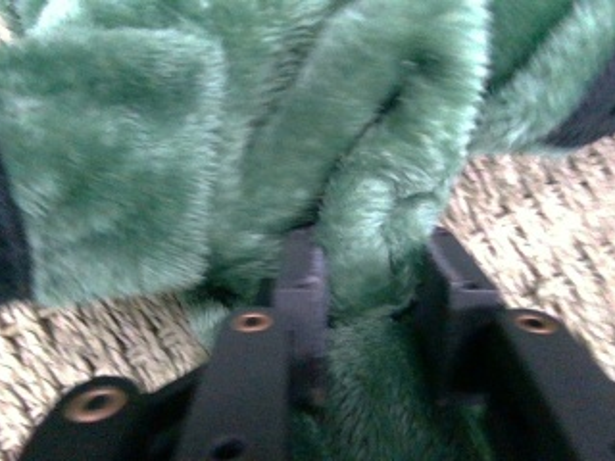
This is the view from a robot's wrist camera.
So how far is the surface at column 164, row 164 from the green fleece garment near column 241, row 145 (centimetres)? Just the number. 2.6
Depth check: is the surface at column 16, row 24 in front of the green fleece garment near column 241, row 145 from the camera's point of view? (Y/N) N.
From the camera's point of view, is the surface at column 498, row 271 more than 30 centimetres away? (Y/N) N.
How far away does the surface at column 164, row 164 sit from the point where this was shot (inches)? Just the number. 3.4
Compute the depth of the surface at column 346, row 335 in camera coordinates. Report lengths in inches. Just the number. 3.7
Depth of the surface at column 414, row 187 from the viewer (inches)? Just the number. 3.5
